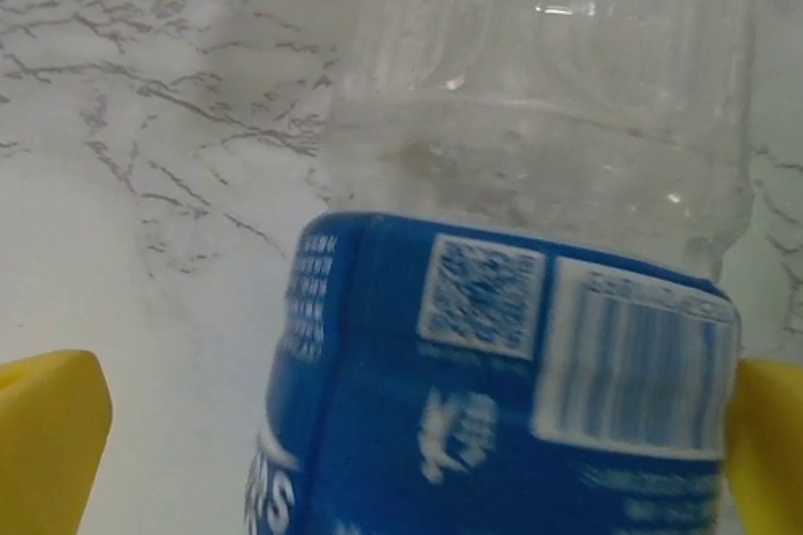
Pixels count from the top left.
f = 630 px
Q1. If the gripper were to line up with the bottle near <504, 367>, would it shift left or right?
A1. Right

